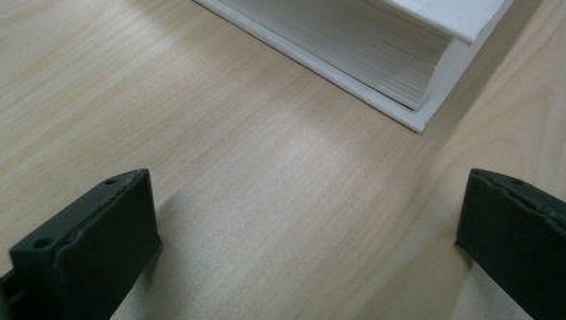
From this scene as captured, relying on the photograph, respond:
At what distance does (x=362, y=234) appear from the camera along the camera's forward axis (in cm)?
9.9

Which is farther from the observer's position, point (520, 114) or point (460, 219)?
point (520, 114)

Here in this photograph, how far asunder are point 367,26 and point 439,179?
57 mm

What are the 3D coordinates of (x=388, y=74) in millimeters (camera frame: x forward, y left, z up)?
(113, -38, 31)

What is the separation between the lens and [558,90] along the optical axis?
12.5 cm

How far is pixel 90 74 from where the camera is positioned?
0.13 metres

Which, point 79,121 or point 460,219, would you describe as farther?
point 79,121

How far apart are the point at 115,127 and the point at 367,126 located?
9.5cm

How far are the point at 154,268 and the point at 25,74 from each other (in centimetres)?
10.2

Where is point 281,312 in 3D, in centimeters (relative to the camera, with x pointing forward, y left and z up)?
(8.9, 0.0, -4.3)

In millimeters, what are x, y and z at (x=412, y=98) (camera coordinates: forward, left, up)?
(115, -47, 22)

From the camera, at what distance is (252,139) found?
0.375ft

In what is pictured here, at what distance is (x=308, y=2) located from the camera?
11.3cm

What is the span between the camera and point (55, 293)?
5.2 cm

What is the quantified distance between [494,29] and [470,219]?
0.10 metres

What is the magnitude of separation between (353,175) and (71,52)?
0.424 ft

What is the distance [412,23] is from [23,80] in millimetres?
148

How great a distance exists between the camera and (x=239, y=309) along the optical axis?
8.9cm

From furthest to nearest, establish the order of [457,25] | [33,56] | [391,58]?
1. [33,56]
2. [391,58]
3. [457,25]

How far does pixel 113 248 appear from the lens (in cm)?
6.5

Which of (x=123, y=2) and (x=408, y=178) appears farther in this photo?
(x=123, y=2)

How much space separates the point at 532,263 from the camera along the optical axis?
0.07 m

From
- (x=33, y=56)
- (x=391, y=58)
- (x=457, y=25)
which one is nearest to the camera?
(x=457, y=25)
